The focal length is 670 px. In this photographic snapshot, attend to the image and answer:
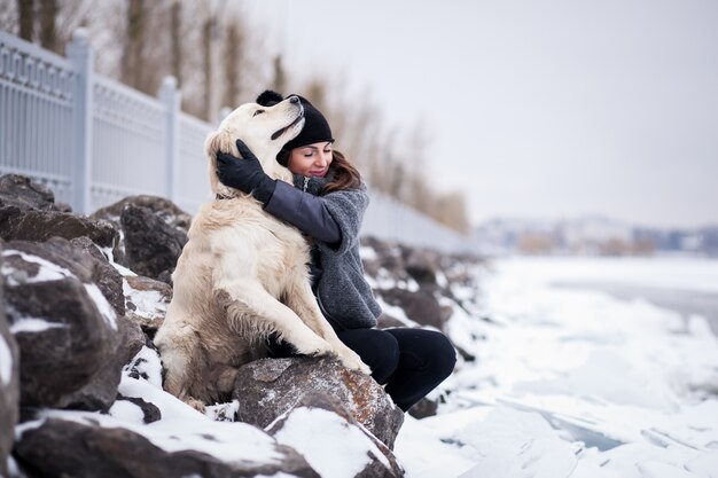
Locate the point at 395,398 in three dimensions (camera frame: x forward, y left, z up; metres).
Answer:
(3.84, -0.21, -0.91)

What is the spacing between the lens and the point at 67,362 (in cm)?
210

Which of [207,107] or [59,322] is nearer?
[59,322]

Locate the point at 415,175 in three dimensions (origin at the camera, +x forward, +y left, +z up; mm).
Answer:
(49875, -4232, 4702)

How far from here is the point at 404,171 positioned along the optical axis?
4478 cm

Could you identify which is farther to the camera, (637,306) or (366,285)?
(637,306)

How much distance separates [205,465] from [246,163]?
1.58 m

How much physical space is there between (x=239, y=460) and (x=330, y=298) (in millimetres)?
1456

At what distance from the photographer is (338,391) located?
10.4 ft

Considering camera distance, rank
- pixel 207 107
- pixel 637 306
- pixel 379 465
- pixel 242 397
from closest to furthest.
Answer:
pixel 379 465 → pixel 242 397 → pixel 637 306 → pixel 207 107

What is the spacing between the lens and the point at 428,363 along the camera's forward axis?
3766 mm

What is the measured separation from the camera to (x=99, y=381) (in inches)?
94.7

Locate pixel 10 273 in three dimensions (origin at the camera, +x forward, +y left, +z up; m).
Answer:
(2.05, 1.07, -0.11)

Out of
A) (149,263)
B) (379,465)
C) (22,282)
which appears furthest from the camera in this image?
(149,263)

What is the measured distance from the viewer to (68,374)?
83.4 inches

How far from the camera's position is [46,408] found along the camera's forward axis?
215 cm

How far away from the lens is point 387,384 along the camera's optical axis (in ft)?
12.5

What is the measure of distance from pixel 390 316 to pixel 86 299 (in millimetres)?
3744

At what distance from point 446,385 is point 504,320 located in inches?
238

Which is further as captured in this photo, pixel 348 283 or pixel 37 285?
pixel 348 283

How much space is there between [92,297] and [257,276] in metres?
0.99

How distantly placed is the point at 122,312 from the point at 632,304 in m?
15.7

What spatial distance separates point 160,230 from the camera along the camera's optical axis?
4898 mm
